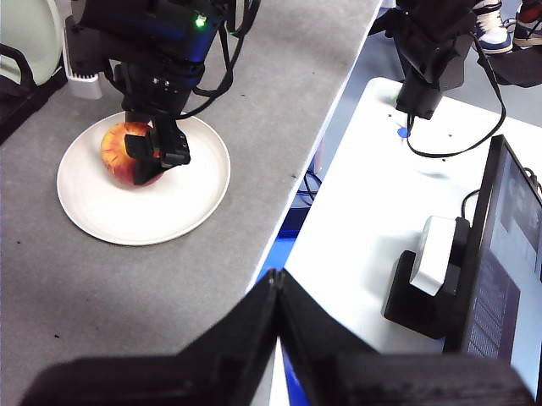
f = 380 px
I need to line up with the yellow plate located at x=196, y=194. How far sideways? Round it. -> Left: 4 inches.
Is the target, the monitor located at x=508, y=271, left or right of where the fingers are? -> Right.
Fingertips: closer than 34 inches to the apple located at x=119, y=152? -> Yes.
